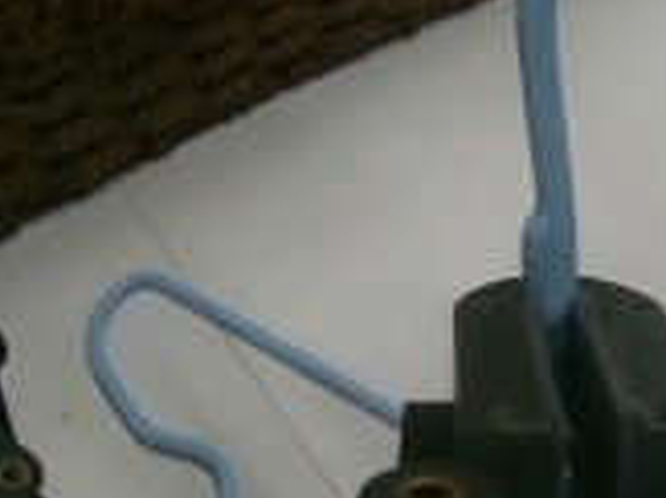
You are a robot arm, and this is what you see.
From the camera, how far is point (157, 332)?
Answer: Point (157, 332) sits 260 mm from the camera.
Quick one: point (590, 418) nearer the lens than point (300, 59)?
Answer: yes
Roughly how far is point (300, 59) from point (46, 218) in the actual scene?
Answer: The segment joining point (300, 59) and point (46, 218) has a length of 96 mm.
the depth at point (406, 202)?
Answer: Point (406, 202) sits 277 mm from the camera.
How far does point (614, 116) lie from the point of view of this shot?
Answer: Seen from the camera, point (614, 116) lies at a depth of 288 mm.
